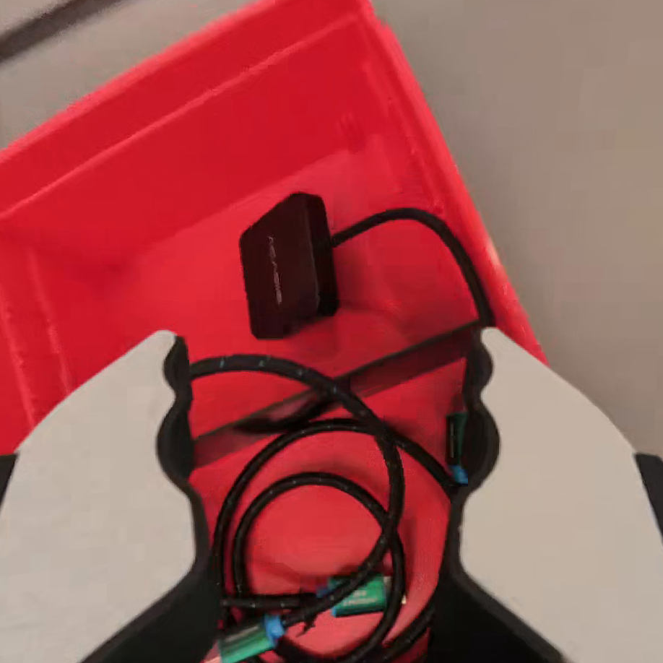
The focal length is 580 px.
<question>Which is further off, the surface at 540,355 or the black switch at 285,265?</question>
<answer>The black switch at 285,265 sits farther back.</answer>
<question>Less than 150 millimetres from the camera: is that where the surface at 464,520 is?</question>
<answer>Yes</answer>
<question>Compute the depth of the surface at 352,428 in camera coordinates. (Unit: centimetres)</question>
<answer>It's 28.8 centimetres away.</answer>
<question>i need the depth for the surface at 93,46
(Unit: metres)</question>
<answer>0.386 metres from the camera.</answer>
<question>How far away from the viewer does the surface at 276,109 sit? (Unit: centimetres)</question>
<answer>About 28.2 centimetres from the camera.</answer>
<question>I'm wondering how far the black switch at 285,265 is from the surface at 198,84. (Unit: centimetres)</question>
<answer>About 8.5 centimetres.</answer>
